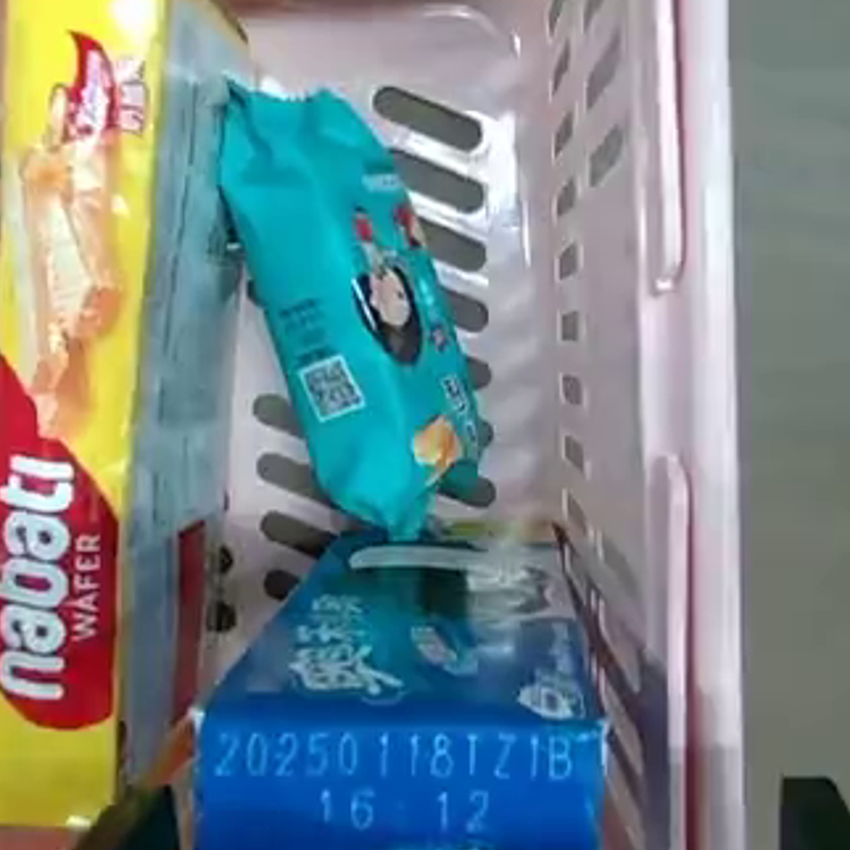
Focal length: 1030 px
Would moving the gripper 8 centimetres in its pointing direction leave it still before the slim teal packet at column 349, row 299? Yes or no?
yes
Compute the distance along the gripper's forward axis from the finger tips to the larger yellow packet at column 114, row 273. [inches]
2.8 inches in the pointing direction.
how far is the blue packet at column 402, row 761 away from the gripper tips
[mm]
18 millimetres in a straight line.
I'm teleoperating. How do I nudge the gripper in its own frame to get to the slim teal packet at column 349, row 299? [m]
Go 0.042 metres to the left, 0.075 metres up and 0.117 metres forward.
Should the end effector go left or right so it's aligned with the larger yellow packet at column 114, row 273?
left
